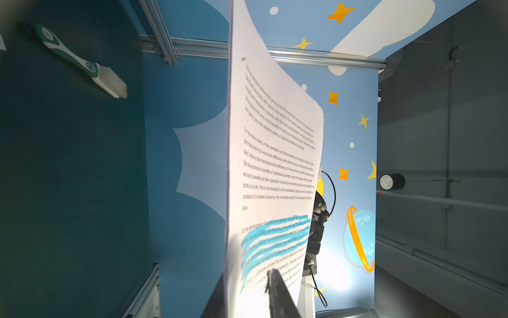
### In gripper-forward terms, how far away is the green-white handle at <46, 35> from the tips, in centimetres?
22.2 cm.

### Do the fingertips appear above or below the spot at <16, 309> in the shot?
Above.

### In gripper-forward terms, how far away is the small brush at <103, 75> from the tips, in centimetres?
30.7 cm.

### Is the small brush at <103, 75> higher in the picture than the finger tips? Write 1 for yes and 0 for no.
1.

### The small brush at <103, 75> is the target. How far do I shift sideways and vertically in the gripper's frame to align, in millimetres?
Left: 272 mm and up: 91 mm.

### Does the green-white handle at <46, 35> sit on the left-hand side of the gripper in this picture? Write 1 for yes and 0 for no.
1

